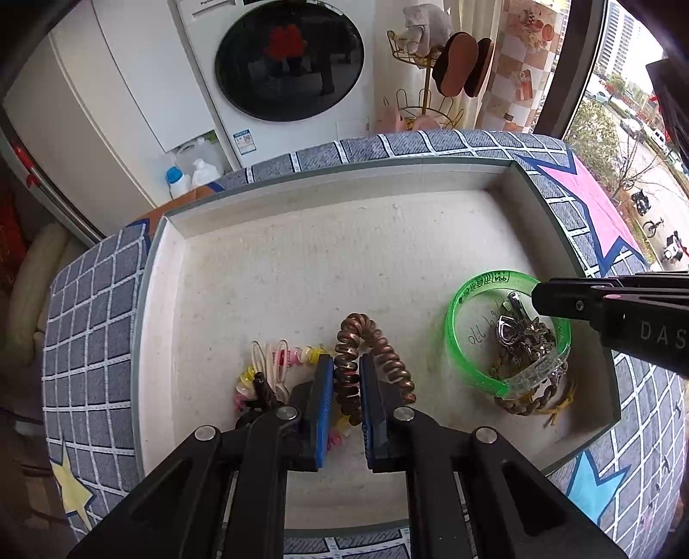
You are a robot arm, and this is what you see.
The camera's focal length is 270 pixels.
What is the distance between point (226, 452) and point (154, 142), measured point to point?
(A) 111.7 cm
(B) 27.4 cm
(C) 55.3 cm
A

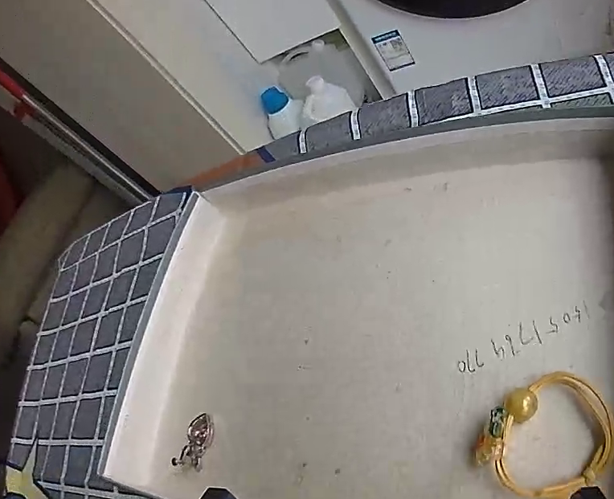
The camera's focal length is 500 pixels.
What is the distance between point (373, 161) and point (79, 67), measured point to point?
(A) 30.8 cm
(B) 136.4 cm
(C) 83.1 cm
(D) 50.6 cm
C

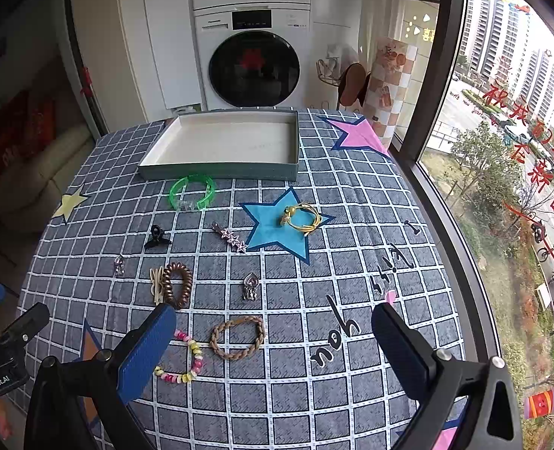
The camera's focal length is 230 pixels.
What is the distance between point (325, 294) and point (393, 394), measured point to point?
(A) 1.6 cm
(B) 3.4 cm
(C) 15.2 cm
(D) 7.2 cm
C

